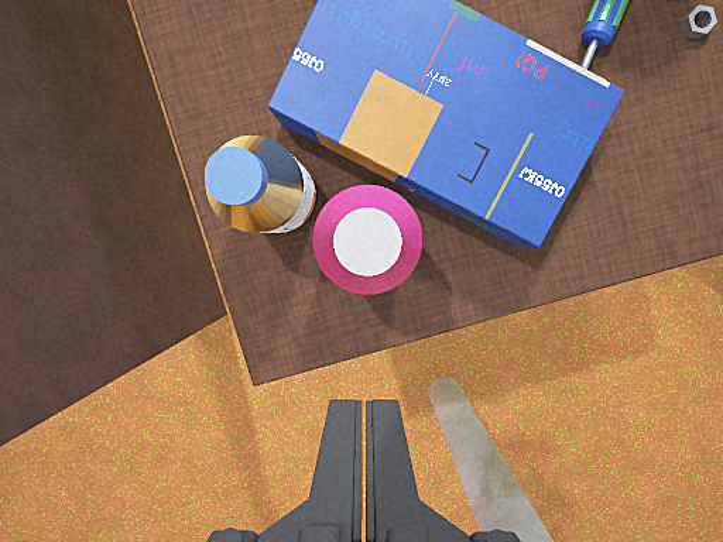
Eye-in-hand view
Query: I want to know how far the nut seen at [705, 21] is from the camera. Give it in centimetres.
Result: roughly 34.0 cm
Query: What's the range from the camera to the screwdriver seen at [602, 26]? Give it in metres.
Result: roughly 0.325 m
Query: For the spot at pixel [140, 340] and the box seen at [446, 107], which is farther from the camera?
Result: the spot at pixel [140, 340]
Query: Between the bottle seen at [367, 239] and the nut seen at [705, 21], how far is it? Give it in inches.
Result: roughly 13.6 in
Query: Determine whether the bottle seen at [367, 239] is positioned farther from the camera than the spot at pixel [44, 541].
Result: no
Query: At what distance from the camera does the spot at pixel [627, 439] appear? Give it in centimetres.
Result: roughly 124.6 cm
